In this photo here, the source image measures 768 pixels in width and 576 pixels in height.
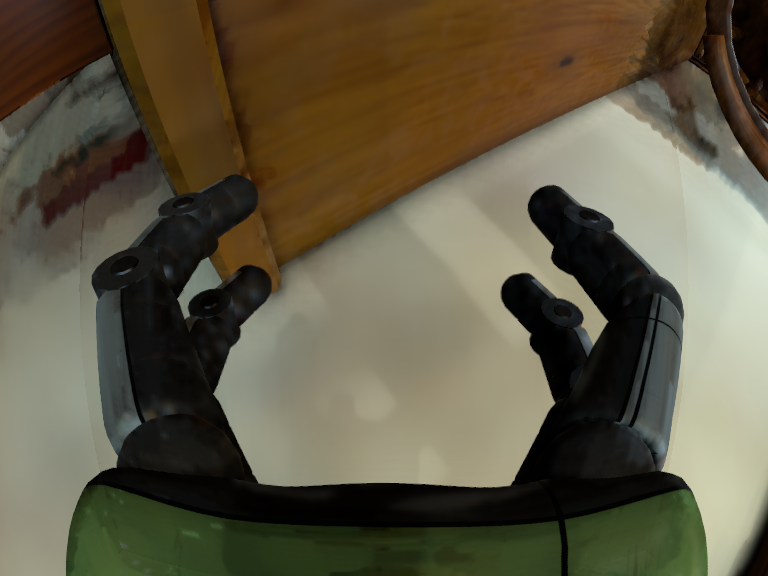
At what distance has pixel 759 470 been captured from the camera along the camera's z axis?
0.238m

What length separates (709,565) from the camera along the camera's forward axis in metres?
0.197

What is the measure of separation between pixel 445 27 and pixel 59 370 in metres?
0.452

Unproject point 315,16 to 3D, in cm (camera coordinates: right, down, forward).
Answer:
(-3.9, -15.5, 18.2)

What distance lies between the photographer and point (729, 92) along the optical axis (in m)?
0.384

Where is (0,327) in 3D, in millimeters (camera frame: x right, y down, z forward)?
(-438, 45, 286)

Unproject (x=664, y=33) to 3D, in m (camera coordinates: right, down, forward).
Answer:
(0.588, -0.533, 0.536)

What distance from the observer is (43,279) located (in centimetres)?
32.2

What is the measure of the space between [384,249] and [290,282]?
0.091 metres

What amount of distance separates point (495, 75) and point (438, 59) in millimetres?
94

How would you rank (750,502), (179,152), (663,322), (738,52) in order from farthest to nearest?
(738,52) > (750,502) > (179,152) > (663,322)

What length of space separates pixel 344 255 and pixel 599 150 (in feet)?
1.300

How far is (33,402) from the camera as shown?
0.252 metres

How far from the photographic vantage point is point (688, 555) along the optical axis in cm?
2.4

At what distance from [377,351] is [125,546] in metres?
0.281

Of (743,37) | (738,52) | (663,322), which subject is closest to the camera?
(663,322)

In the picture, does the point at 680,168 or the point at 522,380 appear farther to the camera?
the point at 680,168

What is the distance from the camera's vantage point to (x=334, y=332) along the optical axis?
0.311 m

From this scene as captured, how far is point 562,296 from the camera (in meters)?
0.338

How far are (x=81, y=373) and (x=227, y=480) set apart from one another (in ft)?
1.160

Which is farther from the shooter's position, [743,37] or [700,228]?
[743,37]

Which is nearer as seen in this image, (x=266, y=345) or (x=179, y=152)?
(x=179, y=152)

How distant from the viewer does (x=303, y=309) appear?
321mm
